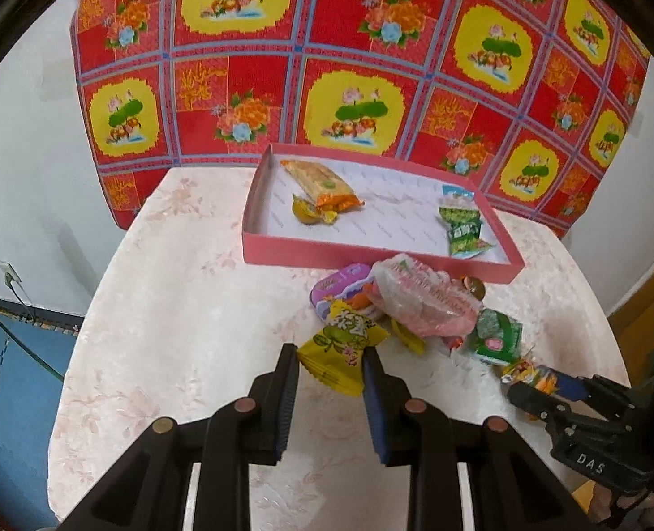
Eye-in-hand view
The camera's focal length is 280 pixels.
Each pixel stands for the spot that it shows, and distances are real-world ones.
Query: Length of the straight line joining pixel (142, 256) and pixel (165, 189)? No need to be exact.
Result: The segment joining pixel (142, 256) and pixel (165, 189) has a length of 11 centimetres.
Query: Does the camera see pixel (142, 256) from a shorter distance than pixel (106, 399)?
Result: no
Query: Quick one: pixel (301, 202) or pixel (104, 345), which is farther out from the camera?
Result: Given pixel (104, 345) and pixel (301, 202), the farther one from the lens is pixel (301, 202).
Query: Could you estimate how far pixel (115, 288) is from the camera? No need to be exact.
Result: The distance from the camera to pixel (115, 288) is 17 centimetres.
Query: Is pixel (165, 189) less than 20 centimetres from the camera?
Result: no
